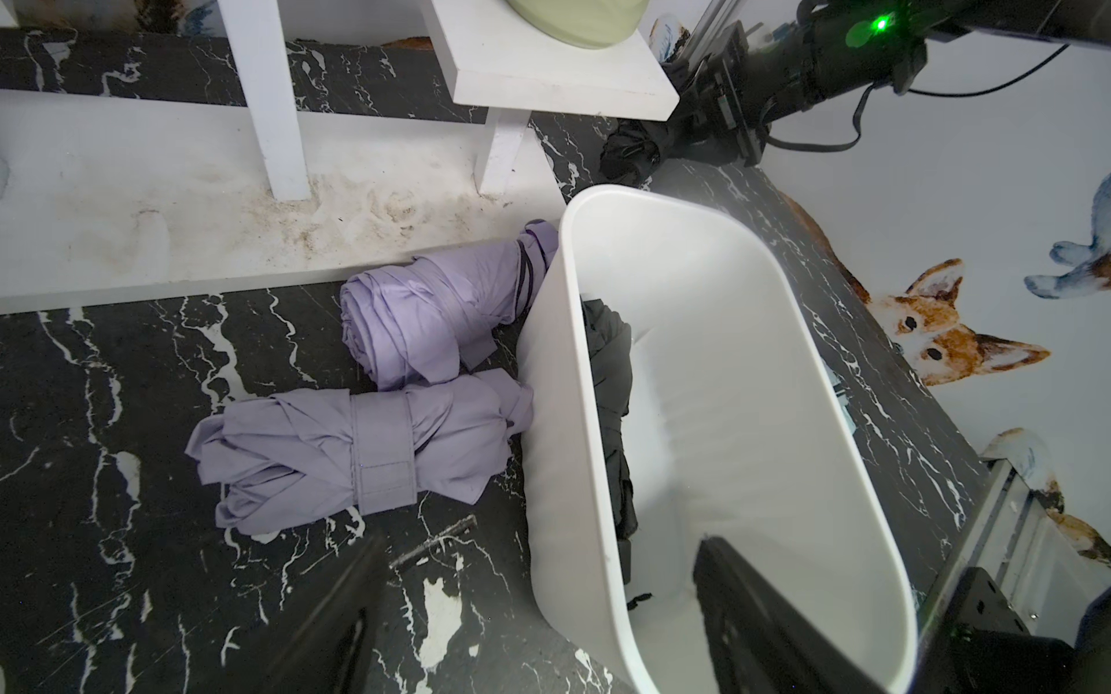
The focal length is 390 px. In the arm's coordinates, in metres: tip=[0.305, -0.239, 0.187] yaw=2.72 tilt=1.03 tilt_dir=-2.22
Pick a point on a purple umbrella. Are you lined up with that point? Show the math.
Purple umbrella: pixel (306, 454)
Going straight down, the gripper lands at: (443, 568)
Error right in the picture ≈ -0.079 m
Error up in the picture ≈ 0.045 m
Picture right, in the arm's axes = (cos(yaw), sin(yaw)) = (cos(2.72), sin(2.72)) = (-0.912, 0.409)
Picture up, in the arm's axes = (-sin(yaw), cos(yaw)) = (-0.409, -0.912)
Move = error right × picture right + error up × picture up = -0.079 × (-0.912, 0.409) + 0.045 × (-0.409, -0.912) = (0.054, -0.073) m
Goal = tip + move = (0.305, -0.239) + (0.054, -0.073) = (0.359, -0.312) m
Distance to move = √(0.054² + (-0.073)²) = 0.091 m
Lined up (within 0.02 m)? 0.091 ≥ 0.02, so no
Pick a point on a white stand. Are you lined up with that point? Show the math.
White stand: pixel (272, 107)
Going straight down, the gripper lands at: (443, 568)
Error right in the picture ≈ -0.139 m
Error up in the picture ≈ 0.219 m
Picture right, in the arm's axes = (cos(yaw), sin(yaw)) = (cos(2.72), sin(2.72)) = (-0.912, 0.409)
Picture up, in the arm's axes = (-sin(yaw), cos(yaw)) = (-0.409, -0.912)
Move = error right × picture right + error up × picture up = -0.139 × (-0.912, 0.409) + 0.219 × (-0.409, -0.912) = (0.037, -0.257) m
Goal = tip + move = (0.305, -0.239) + (0.037, -0.257) = (0.342, -0.496) m
Distance to move = √(0.037² + (-0.257)²) = 0.260 m
Lined up (within 0.02 m)? 0.260 ≥ 0.02, so no
